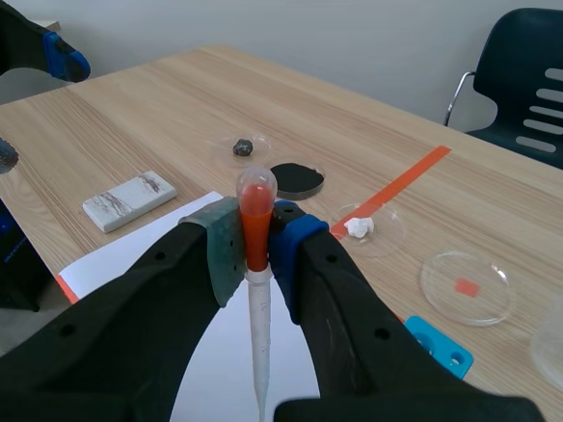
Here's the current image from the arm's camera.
- which one closer to camera, the point at [449, 180] or the point at [127, 244]?
(A) the point at [127, 244]
(B) the point at [449, 180]
- A
- which one closer to camera, the point at [490, 145] or the point at [471, 113]?
(A) the point at [490, 145]
(B) the point at [471, 113]
- A
- I'd like the distance from the camera to the point at [266, 39].
(A) 46.5 inches
(B) 29.2 inches
- A
- Let me check the distance from the point at [490, 145] to the point at [266, 39].
(A) 73.6 inches
(B) 49.0 inches
(C) 32.6 inches
(D) 110.4 inches
- C
- what is distance of the point at [433, 118] to the camera
(A) 20.9 inches
(B) 48.2 inches
(C) 13.8 inches
(D) 31.7 inches
- B
- Let me know the depth of the point at [184, 11].
(A) 20.9 inches
(B) 45.5 inches
- B
